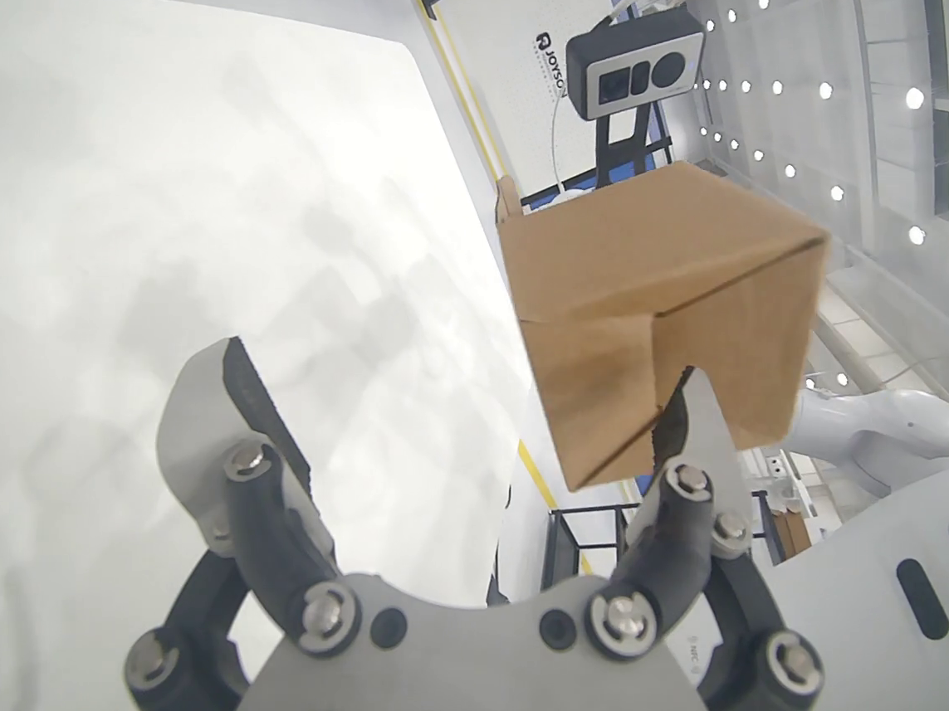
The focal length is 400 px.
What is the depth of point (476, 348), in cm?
57.4
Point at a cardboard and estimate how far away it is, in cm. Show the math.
Location: (657, 274)
Edges: (524, 336), (822, 274)
Apparent span = sqrt((822 - 524)^2 + (336 - 274)^2) = 304 px
True span ≈ 7.9 cm
Depth = focal length * true span / apparent span = 400 * 7.9 / 304 = 10.4 cm
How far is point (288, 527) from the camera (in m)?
0.07
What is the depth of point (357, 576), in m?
0.06
